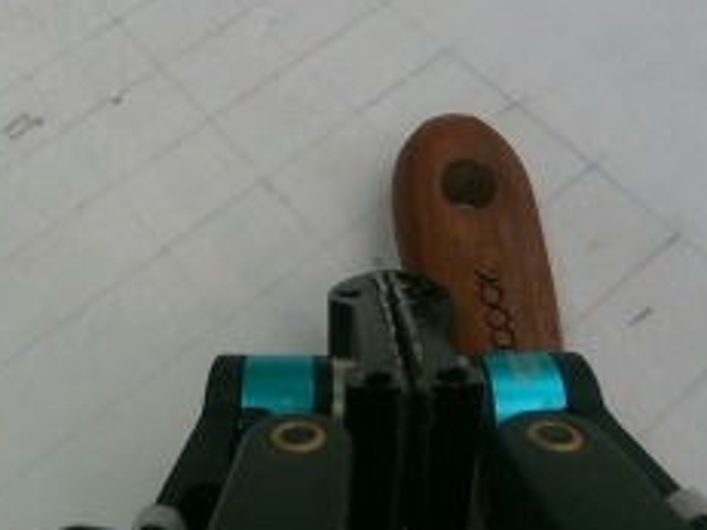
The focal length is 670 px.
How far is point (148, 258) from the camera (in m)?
0.12
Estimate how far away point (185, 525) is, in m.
0.07
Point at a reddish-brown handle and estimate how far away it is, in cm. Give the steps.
Location: (469, 237)
Opposite edges: (399, 253), (540, 224)
Size in the image = sqrt((540 - 399)^2 + (253 - 224)^2) = 144 px
True size: about 2.3 cm
Distance = focal length * true size / size in the image = 670 * 2.3 / 144 = 10.7 cm
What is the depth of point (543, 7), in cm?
13.9
